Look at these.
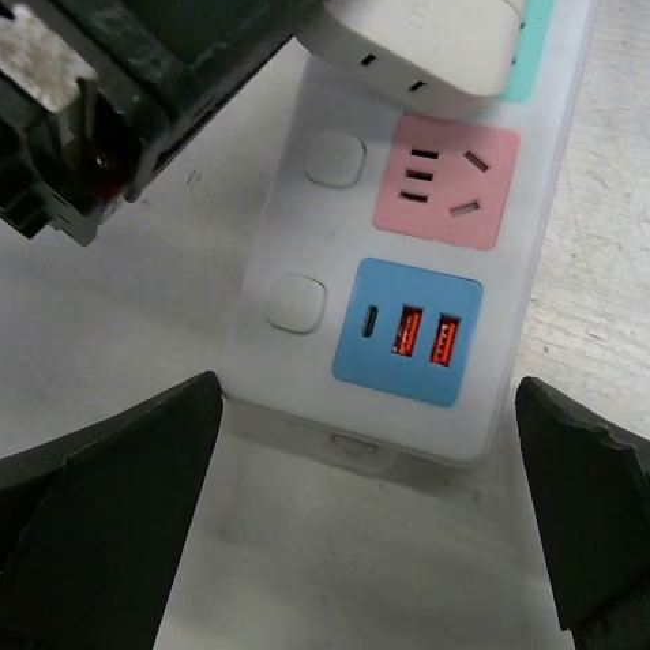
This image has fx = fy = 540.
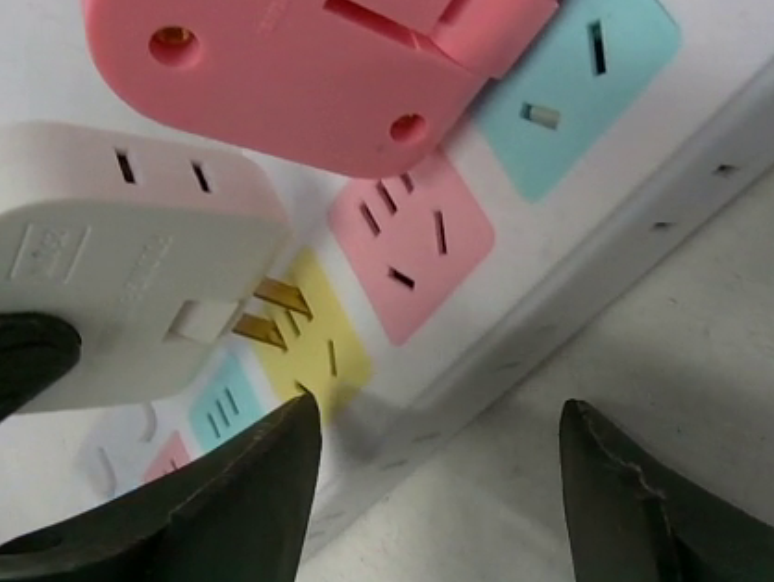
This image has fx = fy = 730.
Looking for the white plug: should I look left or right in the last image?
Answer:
left
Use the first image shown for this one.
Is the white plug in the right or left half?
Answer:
right
